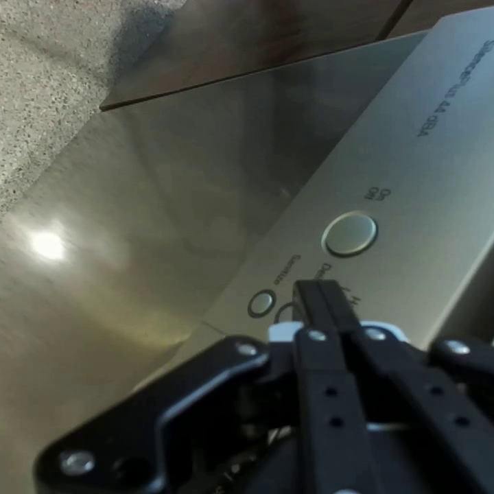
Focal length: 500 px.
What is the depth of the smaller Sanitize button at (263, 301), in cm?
21.2
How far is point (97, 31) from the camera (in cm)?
85.6
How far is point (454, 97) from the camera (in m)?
0.217
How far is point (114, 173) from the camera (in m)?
0.521
